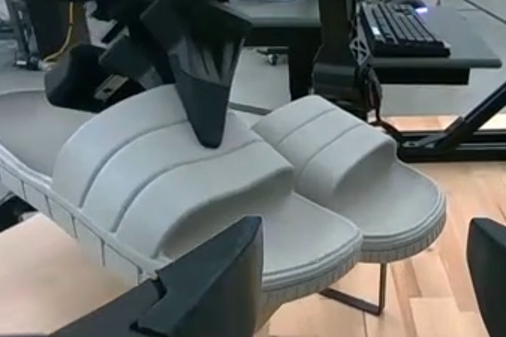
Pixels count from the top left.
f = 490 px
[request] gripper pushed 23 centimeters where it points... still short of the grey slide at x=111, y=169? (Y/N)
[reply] N
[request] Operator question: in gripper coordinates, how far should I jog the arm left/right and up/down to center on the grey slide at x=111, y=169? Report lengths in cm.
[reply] left 10.8 centimeters; down 2.8 centimeters
